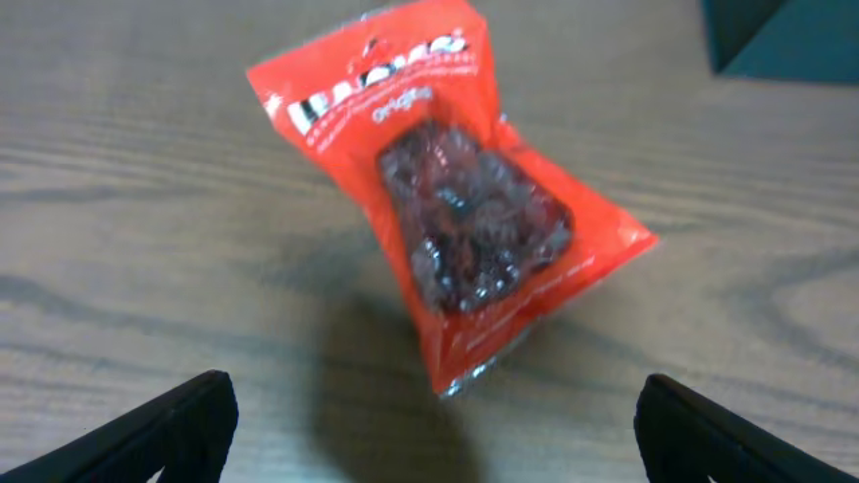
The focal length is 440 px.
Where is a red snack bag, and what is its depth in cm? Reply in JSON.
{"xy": [502, 236], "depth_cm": 17.4}
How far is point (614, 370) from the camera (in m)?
0.191
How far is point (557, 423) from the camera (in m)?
0.185
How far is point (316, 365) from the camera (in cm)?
19.0
